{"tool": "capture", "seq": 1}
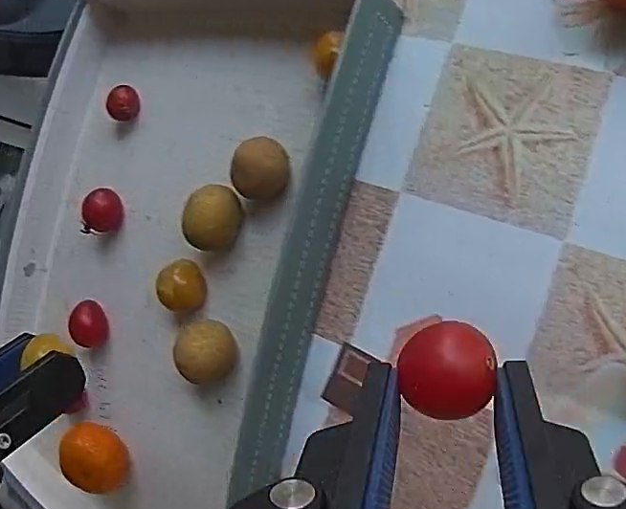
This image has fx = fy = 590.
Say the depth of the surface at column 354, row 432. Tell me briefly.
Depth: 94 mm.
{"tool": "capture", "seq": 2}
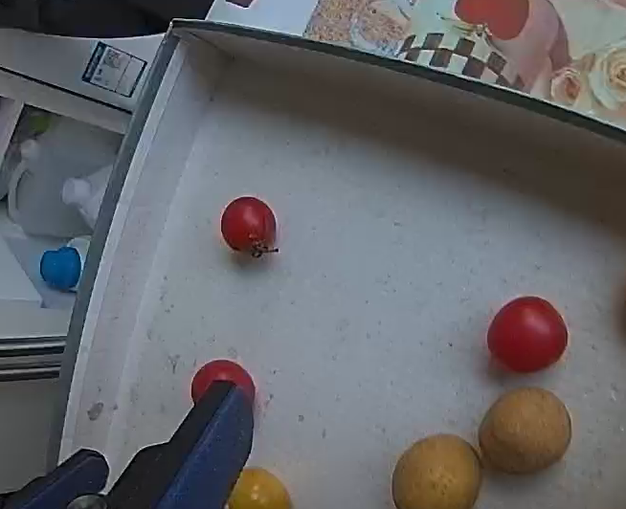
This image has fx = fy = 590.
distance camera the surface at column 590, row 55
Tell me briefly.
Roughly 160 mm.
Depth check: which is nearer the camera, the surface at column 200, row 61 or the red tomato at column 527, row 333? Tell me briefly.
The red tomato at column 527, row 333 is closest.
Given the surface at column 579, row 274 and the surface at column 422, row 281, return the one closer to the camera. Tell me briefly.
That would be the surface at column 579, row 274.
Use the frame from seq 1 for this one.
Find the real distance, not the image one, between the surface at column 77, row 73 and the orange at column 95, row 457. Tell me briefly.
Around 221 mm, point to point.
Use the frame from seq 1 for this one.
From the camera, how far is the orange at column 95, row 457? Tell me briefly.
Around 263 mm.
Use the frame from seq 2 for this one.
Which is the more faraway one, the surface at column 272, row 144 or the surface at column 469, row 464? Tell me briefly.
The surface at column 272, row 144 is the more distant one.
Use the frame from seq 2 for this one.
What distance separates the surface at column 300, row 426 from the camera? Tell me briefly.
Its depth is about 202 mm.
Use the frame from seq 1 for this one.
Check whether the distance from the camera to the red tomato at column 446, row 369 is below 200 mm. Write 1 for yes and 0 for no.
1
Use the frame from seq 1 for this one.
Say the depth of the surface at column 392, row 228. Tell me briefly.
I'd say 224 mm.
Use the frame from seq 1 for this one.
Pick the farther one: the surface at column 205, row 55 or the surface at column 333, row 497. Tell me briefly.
The surface at column 205, row 55 is farther.
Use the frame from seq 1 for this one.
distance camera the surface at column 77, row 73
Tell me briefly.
Roughly 335 mm.
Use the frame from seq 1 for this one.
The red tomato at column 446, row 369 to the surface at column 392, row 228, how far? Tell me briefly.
I'd say 116 mm.
